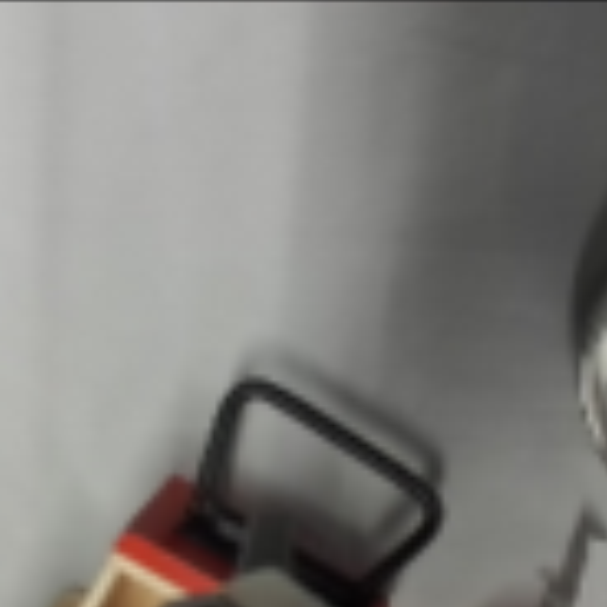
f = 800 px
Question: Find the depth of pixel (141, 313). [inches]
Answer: around 14.1 inches

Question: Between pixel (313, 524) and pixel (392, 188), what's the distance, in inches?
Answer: around 6.1 inches

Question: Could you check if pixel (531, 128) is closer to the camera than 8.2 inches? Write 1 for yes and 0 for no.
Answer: 0

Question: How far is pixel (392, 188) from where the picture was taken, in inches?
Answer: around 13.4 inches

